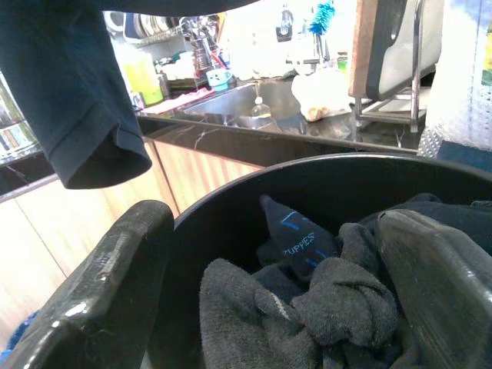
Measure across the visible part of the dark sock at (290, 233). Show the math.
True size ~ 3.8 cm
Endpoints: (275, 244), (310, 220)
Size in the image = sqrt((310 - 275)**2 + (244 - 220)**2) = 42 px
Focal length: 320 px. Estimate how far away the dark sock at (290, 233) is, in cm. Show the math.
Distance from the camera = focal length * true size / size in the image = 320 * 3.8 / 42 = 29.0 cm
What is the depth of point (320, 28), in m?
1.008
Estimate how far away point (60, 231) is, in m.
1.221
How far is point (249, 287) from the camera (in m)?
0.188
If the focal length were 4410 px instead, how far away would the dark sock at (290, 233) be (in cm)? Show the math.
Distance from the camera = focal length * true size / size in the image = 4410 * 3.8 / 42 = 399.0 cm
